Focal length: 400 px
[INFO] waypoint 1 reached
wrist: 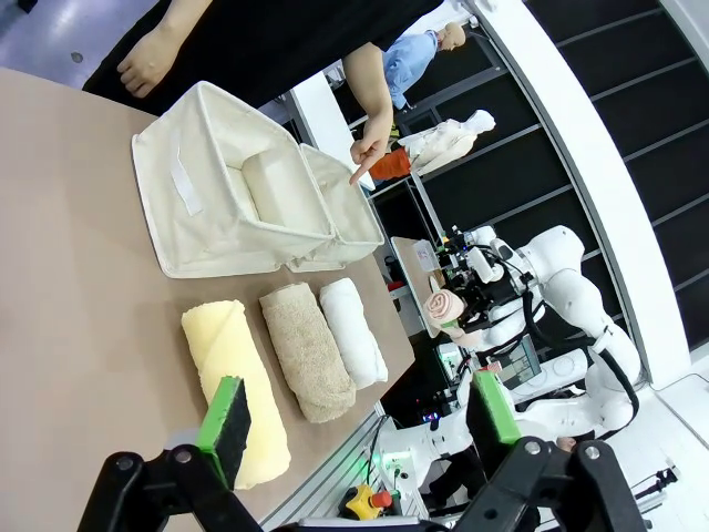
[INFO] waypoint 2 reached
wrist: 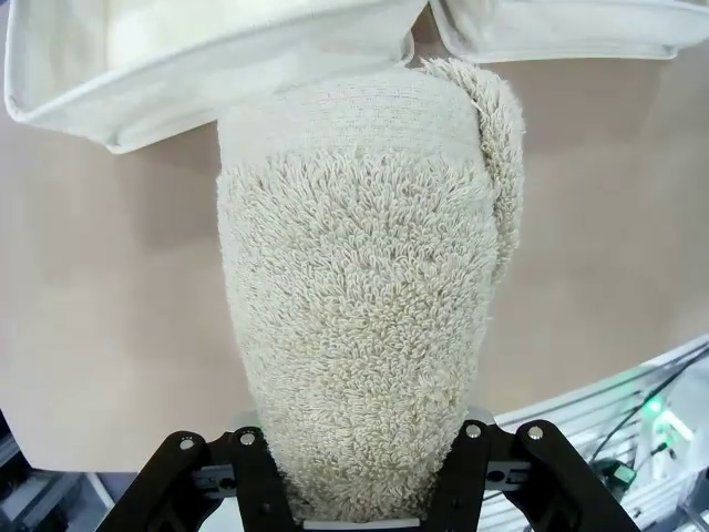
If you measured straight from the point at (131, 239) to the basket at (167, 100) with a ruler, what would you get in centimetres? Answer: 14.1 centimeters
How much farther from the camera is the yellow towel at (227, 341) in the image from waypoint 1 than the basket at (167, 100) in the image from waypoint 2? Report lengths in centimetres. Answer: 17.7 centimeters
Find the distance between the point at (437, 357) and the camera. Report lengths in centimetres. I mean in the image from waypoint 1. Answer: 209.4 centimeters
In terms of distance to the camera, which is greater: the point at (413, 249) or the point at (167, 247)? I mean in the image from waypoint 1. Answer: the point at (413, 249)
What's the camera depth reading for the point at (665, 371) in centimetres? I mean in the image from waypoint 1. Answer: 320.3 centimeters
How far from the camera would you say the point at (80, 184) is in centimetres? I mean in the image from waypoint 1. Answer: 37.7 centimeters
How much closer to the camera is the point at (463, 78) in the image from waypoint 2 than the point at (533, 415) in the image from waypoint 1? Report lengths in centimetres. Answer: 79.4 centimeters
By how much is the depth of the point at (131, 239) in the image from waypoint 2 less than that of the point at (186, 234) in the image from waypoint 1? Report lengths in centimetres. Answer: 12.3 centimeters
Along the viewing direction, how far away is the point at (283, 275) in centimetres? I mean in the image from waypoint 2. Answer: 8.4 centimeters
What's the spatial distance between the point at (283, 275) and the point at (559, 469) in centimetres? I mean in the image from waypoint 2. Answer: 8.4 centimeters
